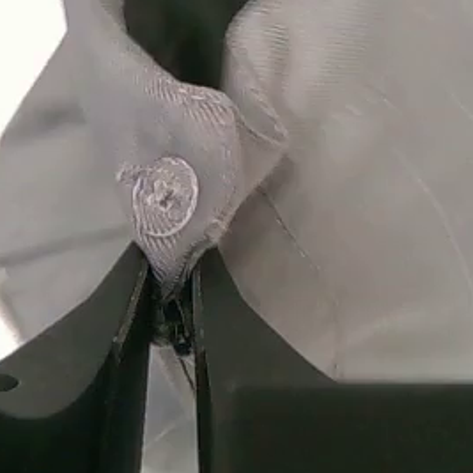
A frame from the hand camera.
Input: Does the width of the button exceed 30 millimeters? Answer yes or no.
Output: no
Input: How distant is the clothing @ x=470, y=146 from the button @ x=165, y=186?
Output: Best guess: 235 millimeters.
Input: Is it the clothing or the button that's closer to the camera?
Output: The button sits closer.
